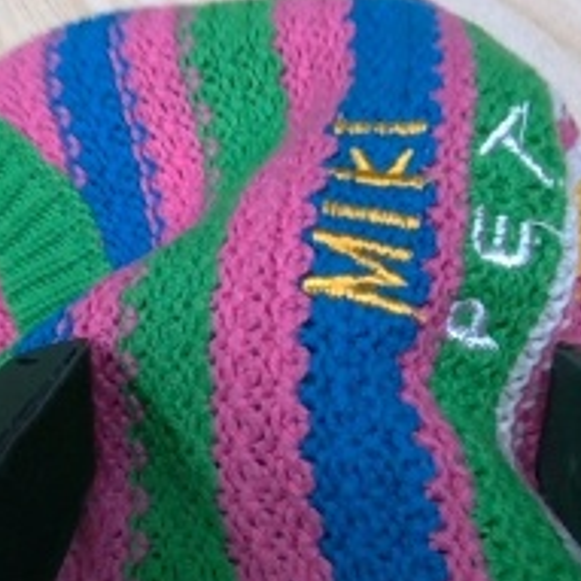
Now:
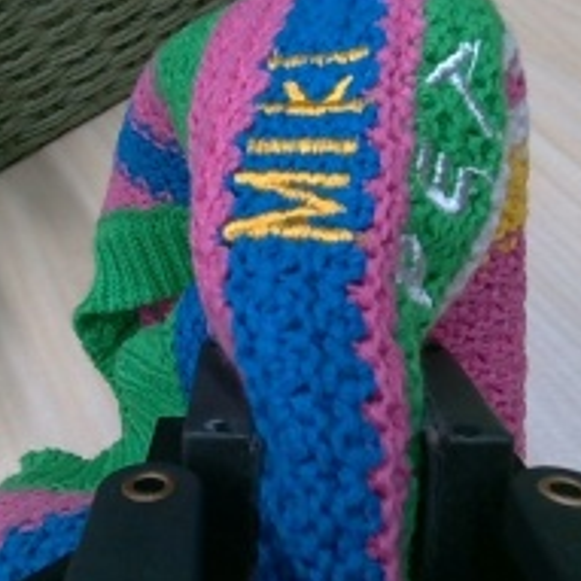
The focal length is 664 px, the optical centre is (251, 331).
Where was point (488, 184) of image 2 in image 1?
moved
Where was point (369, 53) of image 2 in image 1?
moved
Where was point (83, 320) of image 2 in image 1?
moved
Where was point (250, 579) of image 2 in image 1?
moved
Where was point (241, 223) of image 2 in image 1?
moved
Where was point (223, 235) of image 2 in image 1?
moved
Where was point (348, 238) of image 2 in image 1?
moved
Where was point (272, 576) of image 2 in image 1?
moved
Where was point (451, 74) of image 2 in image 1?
moved
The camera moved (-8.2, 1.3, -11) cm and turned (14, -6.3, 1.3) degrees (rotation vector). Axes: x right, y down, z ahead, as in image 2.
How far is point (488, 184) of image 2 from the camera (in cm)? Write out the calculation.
Same point in image 1: it moved, so can't triangulate
Depth by eye ≈ 8.2 cm
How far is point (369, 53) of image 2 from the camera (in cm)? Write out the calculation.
Same point in image 1: it moved, so can't triangulate
Depth by eye ≈ 7.8 cm
